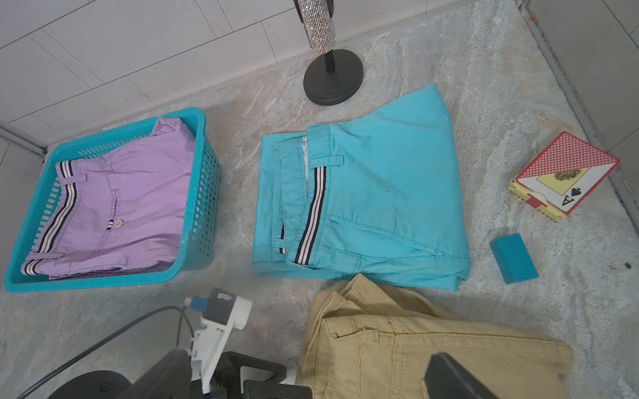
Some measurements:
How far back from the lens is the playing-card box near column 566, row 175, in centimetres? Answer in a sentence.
The range from the camera to the playing-card box near column 566, row 175 is 33.1 centimetres.
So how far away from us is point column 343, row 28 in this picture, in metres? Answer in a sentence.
From the viewpoint of this photo, point column 343, row 28 is 0.526 metres away.
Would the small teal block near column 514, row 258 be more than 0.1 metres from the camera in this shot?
yes
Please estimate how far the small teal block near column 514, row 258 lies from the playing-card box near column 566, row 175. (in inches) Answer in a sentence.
The straight-line distance between the small teal block near column 514, row 258 and the playing-card box near column 566, row 175 is 4.9 inches.
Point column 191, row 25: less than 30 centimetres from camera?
no
